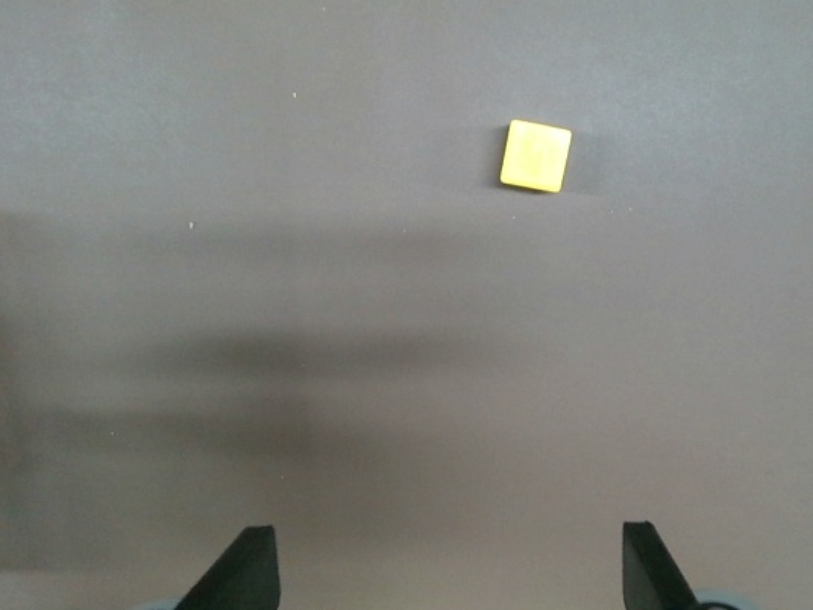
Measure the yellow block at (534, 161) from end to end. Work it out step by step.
True size ≈ 5.0 cm
Opposite edges: (530, 187), (542, 124)
Apparent size = sqrt((542 - 530)^2 + (187 - 124)^2) = 64 px
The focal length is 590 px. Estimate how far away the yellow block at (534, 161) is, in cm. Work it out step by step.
Depth = focal length * true size / apparent size = 590 * 5.0 / 64 = 46.1 cm
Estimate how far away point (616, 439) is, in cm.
58.5
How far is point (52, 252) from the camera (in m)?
0.549
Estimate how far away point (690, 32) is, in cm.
48.7
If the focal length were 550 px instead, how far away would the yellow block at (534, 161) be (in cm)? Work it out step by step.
Depth = focal length * true size / apparent size = 550 * 5.0 / 64 = 43.0 cm
